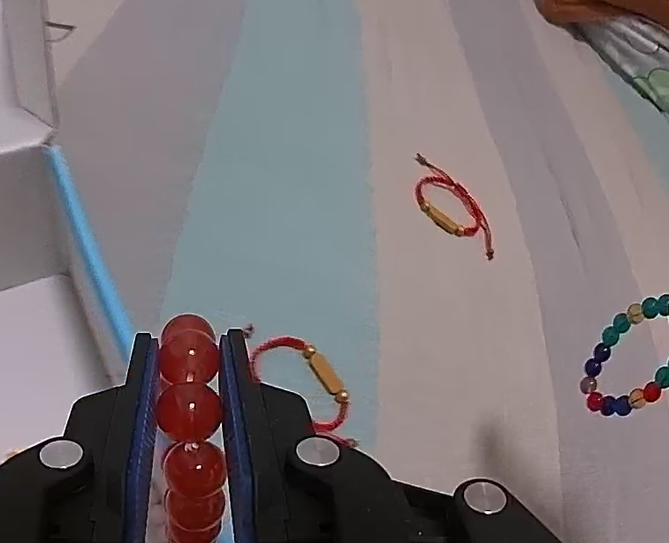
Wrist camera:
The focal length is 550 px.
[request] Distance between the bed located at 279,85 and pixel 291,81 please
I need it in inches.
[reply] about 0.6 inches
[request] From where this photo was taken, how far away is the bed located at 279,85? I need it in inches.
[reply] about 20.6 inches
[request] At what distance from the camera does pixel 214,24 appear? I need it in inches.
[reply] about 22.3 inches
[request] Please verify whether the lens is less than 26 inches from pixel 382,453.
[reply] yep
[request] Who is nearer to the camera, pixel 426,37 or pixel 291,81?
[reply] pixel 291,81
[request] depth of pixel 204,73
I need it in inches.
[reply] about 19.9 inches
